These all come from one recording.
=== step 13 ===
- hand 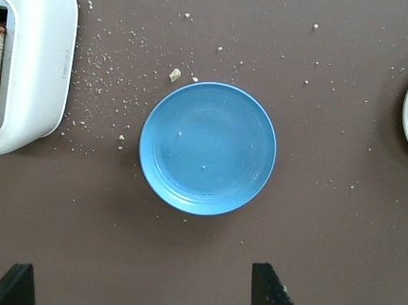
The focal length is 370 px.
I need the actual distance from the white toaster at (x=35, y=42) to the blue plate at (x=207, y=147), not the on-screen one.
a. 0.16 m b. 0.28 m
b. 0.28 m
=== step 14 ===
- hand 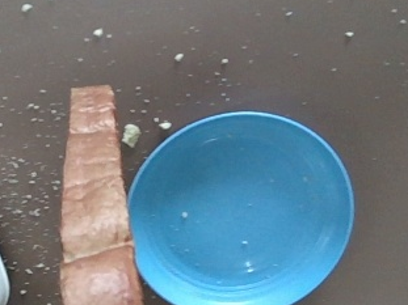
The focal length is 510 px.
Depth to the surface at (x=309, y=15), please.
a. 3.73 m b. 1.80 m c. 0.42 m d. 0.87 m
c. 0.42 m
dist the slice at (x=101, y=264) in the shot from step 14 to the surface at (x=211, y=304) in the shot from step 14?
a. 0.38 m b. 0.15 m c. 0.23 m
a. 0.38 m
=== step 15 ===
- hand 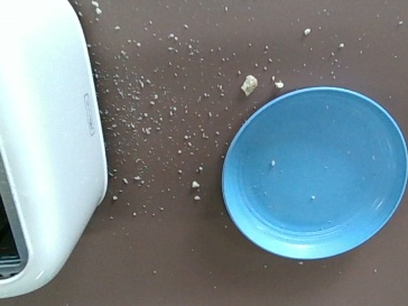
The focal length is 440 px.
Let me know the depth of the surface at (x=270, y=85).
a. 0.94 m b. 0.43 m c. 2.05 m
b. 0.43 m
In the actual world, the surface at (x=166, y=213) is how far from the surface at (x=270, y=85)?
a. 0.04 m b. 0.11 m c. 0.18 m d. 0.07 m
c. 0.18 m
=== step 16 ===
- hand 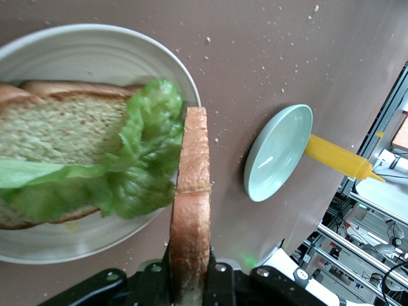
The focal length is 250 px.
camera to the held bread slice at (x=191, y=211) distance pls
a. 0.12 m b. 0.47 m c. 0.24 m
a. 0.12 m
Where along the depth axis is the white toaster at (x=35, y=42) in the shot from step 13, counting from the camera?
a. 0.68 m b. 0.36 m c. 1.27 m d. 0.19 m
b. 0.36 m
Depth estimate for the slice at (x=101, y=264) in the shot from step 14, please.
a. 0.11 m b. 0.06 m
a. 0.11 m
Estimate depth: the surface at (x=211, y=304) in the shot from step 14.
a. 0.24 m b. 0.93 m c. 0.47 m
c. 0.47 m
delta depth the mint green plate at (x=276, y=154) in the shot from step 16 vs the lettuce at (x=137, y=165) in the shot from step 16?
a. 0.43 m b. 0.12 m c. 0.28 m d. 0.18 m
c. 0.28 m
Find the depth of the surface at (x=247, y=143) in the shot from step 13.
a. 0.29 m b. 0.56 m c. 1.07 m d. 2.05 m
b. 0.56 m
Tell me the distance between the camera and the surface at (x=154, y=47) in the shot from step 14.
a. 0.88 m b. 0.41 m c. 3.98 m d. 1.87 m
b. 0.41 m
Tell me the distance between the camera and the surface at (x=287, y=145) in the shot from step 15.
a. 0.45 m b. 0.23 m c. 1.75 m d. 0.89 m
a. 0.45 m
